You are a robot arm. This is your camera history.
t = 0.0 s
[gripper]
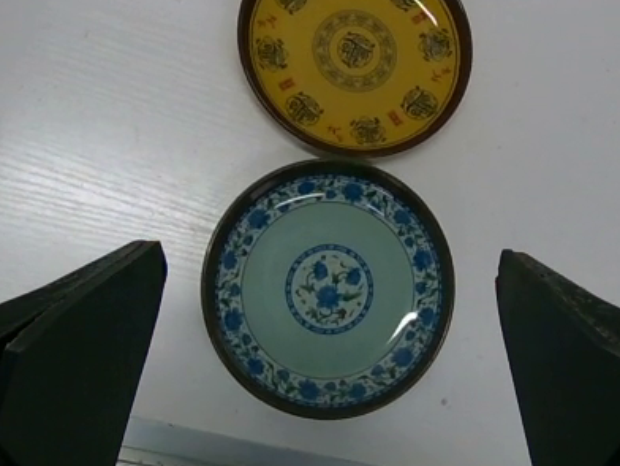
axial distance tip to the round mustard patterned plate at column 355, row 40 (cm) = 25
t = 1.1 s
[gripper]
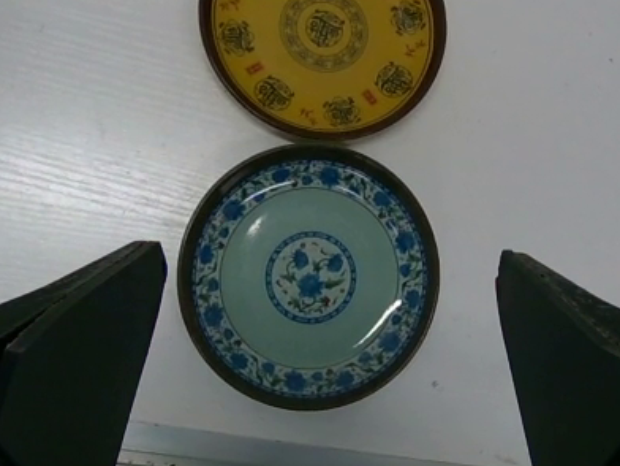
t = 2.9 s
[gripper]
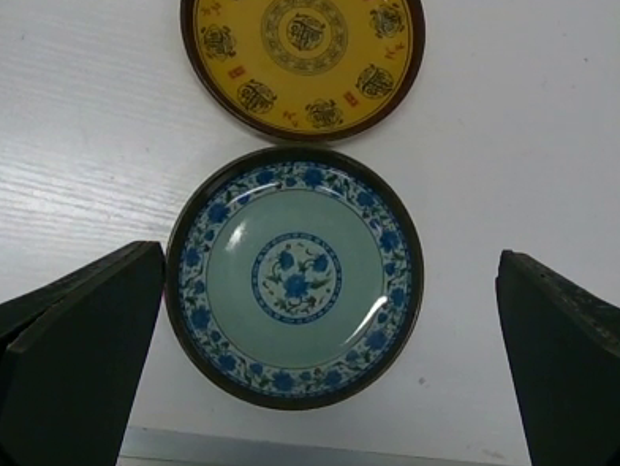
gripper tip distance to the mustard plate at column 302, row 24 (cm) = 27
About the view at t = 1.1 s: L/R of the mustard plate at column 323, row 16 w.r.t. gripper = left
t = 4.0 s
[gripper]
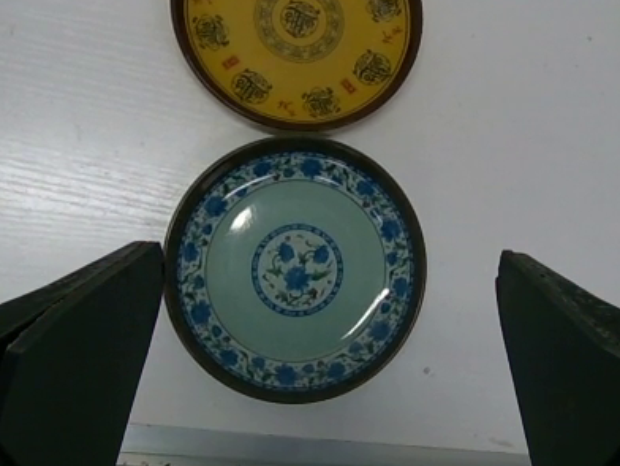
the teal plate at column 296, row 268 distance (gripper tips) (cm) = 22
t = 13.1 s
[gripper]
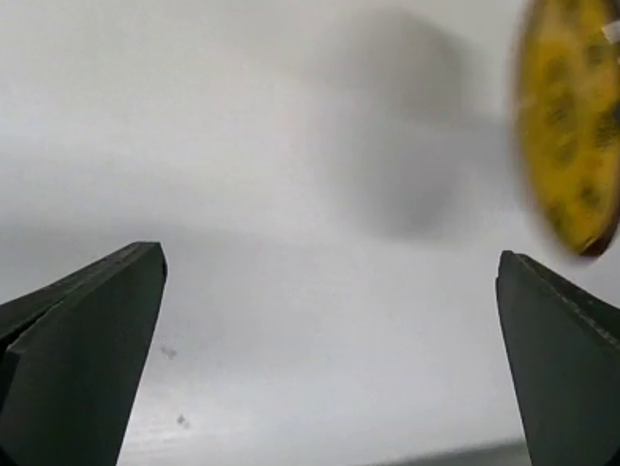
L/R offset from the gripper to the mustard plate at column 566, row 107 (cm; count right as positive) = +12
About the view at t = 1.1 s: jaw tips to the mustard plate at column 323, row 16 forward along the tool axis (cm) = 25
